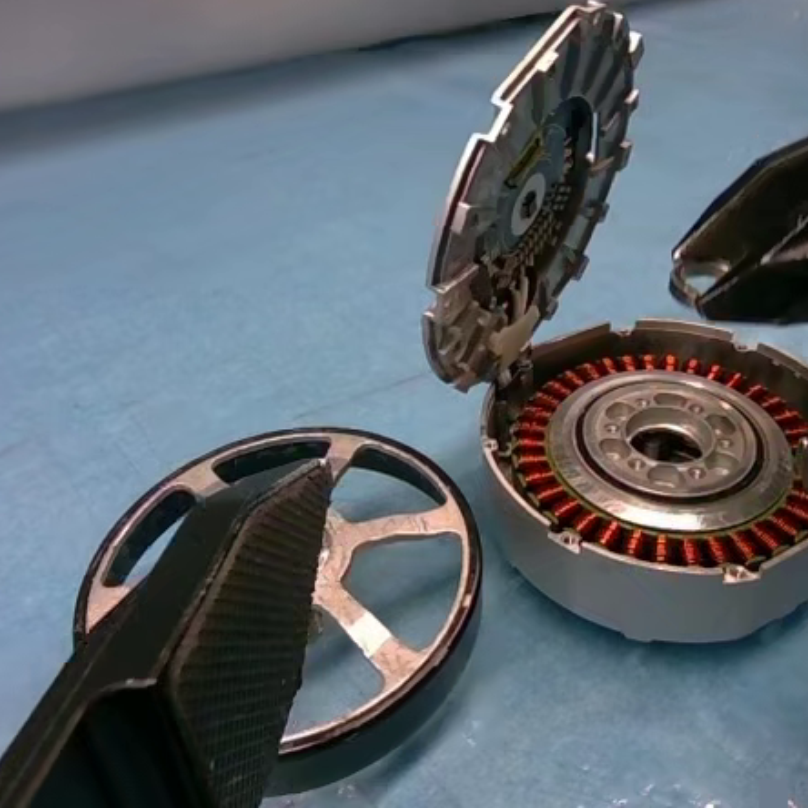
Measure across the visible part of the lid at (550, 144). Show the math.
Actual span ≈ 7.5 cm
Edge pixels: (451, 383), (607, 10)
Span in pixels = sqrt((607 - 451)^2 + (383 - 10)^2) = 404 px
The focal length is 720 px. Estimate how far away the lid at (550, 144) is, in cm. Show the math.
Depth = focal length * actual span / span in pixels = 720 * 7.5 / 404 = 13.4 cm
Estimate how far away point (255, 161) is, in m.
0.34
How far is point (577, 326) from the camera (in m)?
0.25
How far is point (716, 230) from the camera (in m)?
0.16
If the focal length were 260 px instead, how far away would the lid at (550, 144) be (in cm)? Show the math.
Depth = focal length * actual span / span in pixels = 260 * 7.5 / 404 = 4.8 cm
